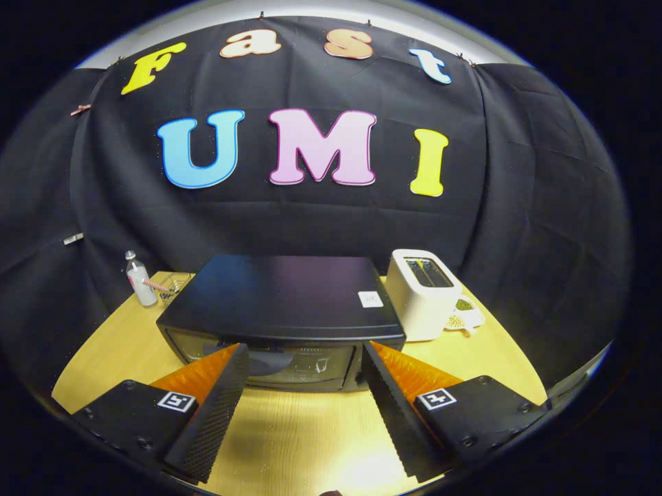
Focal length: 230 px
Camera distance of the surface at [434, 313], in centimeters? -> That's 38.7 centimeters.
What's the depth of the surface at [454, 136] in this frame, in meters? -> 0.775 meters.
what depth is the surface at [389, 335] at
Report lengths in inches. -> Depth: 9.0 inches.
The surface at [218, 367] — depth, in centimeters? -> That's 9.7 centimeters.
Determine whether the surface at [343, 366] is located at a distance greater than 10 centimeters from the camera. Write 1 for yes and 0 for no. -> 1
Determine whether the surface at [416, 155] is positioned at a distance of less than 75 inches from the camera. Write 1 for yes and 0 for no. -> 1
